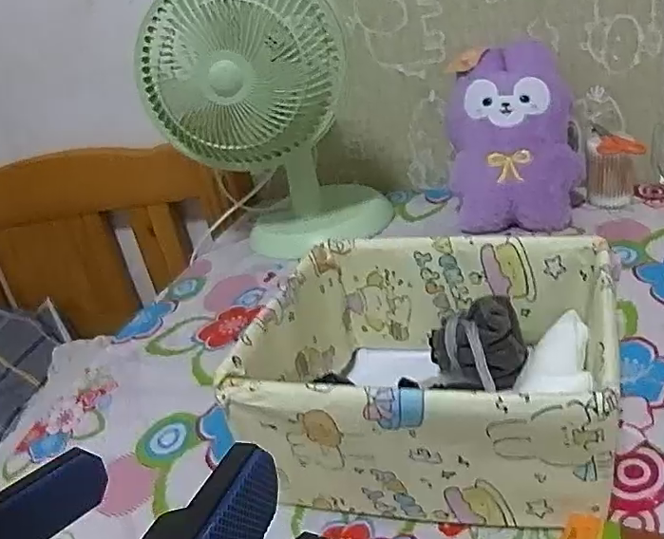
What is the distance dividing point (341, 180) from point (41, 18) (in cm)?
60.2

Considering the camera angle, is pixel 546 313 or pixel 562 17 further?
pixel 562 17

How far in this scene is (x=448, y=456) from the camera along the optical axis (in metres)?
0.258

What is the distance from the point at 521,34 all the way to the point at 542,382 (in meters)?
0.494

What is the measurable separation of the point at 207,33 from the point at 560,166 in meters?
0.373

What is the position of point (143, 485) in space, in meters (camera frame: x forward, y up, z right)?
(0.376, -0.145, -0.138)

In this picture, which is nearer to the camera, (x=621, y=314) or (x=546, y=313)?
(x=546, y=313)

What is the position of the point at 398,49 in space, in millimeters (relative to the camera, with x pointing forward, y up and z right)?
(678, 268, 71)

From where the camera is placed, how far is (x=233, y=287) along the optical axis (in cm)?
61.1

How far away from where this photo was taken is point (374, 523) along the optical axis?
0.997ft

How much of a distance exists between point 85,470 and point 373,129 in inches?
25.22

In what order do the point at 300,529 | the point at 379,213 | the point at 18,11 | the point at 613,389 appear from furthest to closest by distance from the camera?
the point at 18,11 → the point at 379,213 → the point at 300,529 → the point at 613,389

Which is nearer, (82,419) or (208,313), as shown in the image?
(82,419)

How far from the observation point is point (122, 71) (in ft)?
2.713

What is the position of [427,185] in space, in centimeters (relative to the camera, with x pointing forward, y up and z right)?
(74.7, 10.9, 12.2)

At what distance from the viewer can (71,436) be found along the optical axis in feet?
1.460

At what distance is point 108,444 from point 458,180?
1.394ft

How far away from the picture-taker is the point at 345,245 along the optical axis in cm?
39.9

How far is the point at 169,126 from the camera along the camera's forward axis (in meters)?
0.580

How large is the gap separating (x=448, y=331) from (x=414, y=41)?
443 mm

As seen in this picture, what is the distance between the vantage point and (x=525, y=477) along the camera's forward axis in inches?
9.79

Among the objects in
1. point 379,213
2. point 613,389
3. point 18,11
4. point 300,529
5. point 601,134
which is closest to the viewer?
point 613,389

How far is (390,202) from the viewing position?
2.386 ft
